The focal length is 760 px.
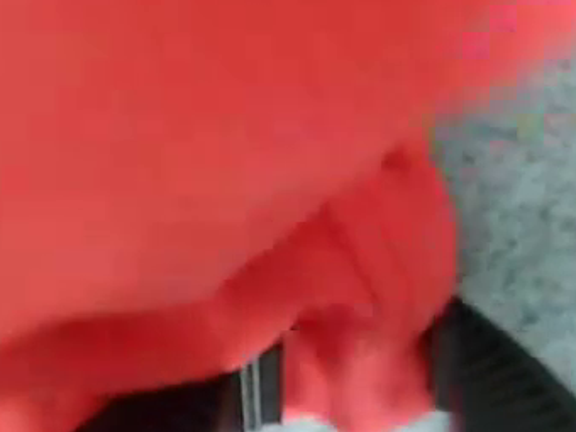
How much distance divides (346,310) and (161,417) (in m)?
0.029

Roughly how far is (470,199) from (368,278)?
0.066 ft

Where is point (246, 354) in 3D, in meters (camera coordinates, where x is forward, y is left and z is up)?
(0.110, 0.006, -0.020)

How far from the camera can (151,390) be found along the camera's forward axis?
0.111 meters

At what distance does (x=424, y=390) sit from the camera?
0.379ft

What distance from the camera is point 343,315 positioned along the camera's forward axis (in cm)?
10.9

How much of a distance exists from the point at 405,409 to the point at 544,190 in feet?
0.127

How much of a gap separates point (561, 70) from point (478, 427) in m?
0.049

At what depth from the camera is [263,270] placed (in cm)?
10.9

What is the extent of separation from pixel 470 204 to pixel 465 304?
16 millimetres

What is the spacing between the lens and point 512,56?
99mm

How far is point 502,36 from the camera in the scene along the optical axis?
9.6 centimetres

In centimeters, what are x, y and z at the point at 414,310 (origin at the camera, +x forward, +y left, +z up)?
(10.9, -1.8, -1.4)

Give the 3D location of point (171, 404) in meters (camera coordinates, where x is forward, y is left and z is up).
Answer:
(0.108, 0.016, -0.026)

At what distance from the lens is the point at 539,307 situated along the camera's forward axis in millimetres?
123

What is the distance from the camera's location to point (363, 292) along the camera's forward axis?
10.6cm

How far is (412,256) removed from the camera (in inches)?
4.17
